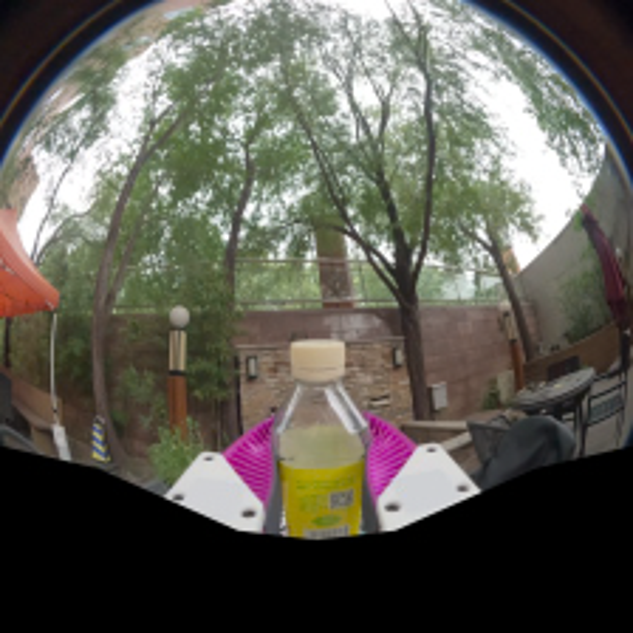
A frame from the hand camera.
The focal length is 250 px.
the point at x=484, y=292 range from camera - 406cm
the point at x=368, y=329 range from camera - 392cm
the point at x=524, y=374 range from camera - 317cm
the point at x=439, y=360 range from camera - 373cm
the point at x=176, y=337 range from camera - 303cm
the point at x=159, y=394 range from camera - 289cm
